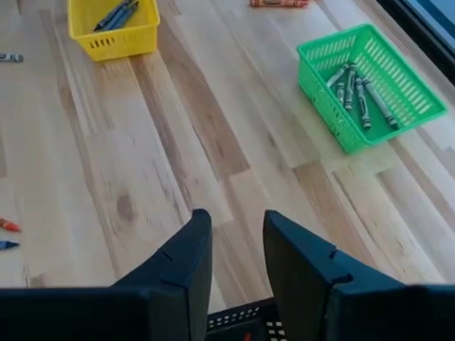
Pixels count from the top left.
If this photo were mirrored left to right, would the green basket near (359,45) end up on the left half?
yes
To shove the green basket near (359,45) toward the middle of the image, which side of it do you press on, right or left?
right
